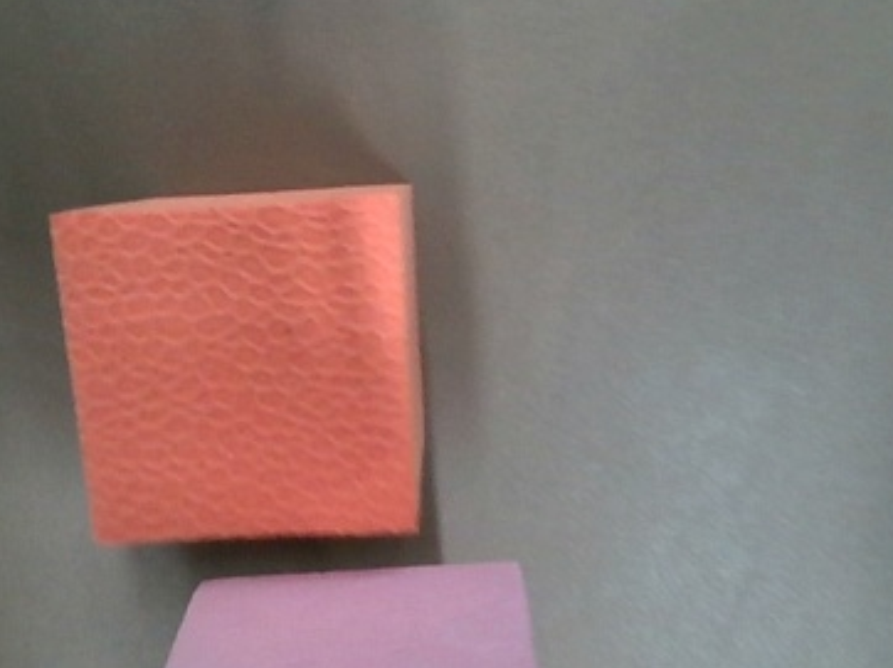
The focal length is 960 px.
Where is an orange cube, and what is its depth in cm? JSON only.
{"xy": [242, 329], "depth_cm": 16.2}
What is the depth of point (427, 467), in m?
0.23
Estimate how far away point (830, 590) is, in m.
0.23
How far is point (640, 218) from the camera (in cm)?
21.5
